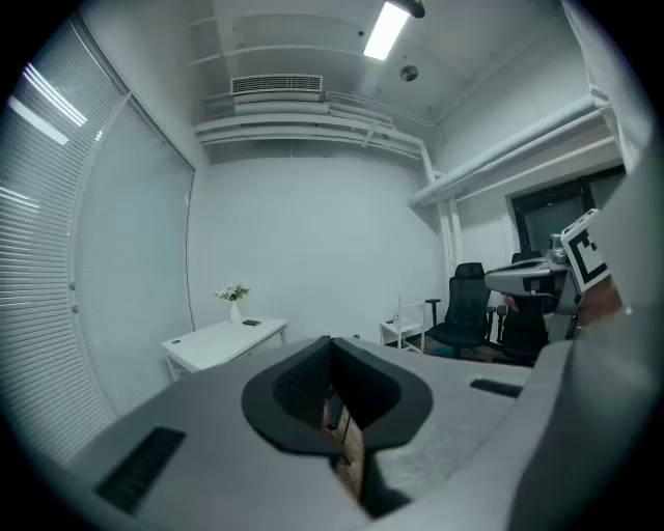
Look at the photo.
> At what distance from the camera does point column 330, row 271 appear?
~1.84 m
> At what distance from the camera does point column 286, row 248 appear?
~1.75 m
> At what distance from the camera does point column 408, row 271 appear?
~2.06 m
